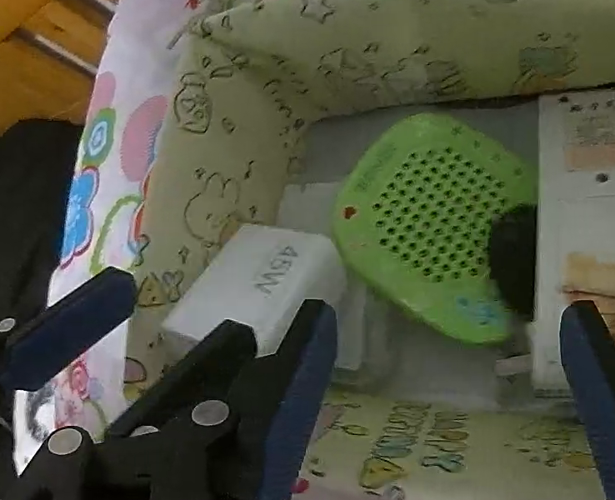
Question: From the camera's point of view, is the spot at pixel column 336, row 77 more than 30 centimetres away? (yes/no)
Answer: no

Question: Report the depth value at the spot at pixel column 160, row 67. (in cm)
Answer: about 37 centimetres

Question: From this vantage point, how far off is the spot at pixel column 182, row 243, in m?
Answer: about 0.19 metres

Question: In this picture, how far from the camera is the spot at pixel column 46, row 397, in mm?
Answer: about 555 millimetres

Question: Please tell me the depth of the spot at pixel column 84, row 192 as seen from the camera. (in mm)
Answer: about 399 millimetres

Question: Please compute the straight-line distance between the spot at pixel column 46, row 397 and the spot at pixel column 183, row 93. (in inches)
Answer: about 20 inches

